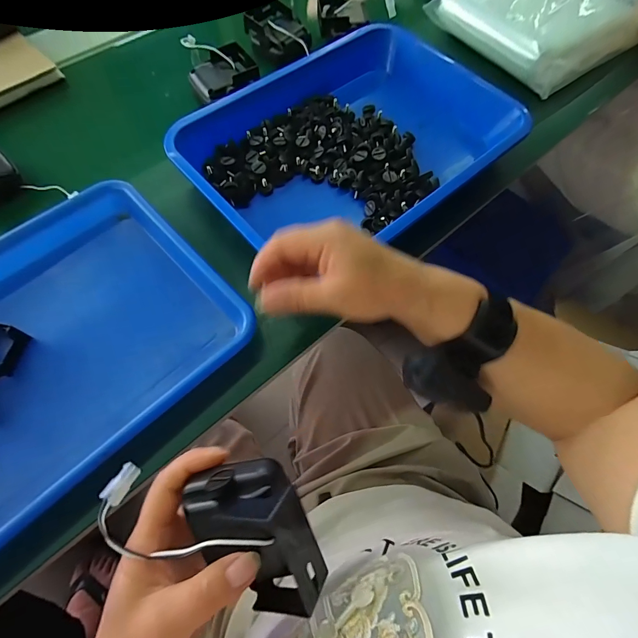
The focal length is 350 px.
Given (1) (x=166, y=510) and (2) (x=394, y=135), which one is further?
(2) (x=394, y=135)

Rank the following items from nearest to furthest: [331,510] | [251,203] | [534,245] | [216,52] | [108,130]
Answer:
[331,510] → [251,203] → [216,52] → [108,130] → [534,245]

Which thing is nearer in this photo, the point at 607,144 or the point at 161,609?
the point at 161,609

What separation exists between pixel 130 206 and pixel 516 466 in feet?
2.224

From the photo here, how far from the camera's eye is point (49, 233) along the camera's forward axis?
36.1 cm

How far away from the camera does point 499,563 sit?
7.81 inches

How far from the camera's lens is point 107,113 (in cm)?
51.4

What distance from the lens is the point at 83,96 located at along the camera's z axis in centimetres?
50.0

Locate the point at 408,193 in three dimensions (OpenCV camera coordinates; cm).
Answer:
(10.2, -14.2, 40.1)

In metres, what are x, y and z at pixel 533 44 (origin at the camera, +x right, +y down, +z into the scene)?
(0.283, -0.363, 0.466)

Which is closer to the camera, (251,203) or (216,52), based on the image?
(251,203)

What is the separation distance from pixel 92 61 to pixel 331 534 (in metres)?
0.667

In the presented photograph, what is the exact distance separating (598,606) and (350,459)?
335 millimetres

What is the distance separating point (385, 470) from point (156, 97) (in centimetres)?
61.1

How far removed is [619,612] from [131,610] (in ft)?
0.783

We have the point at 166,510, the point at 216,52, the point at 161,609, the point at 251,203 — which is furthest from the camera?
the point at 216,52

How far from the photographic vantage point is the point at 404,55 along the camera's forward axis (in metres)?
0.474

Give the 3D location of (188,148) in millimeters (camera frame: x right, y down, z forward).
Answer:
(-147, -191, 396)

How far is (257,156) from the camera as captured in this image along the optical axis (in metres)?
0.410

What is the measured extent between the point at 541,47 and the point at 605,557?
56.7 centimetres

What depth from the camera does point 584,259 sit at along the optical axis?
0.956 meters

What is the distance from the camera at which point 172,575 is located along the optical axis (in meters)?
0.200

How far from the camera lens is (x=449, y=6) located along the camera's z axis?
0.521 meters
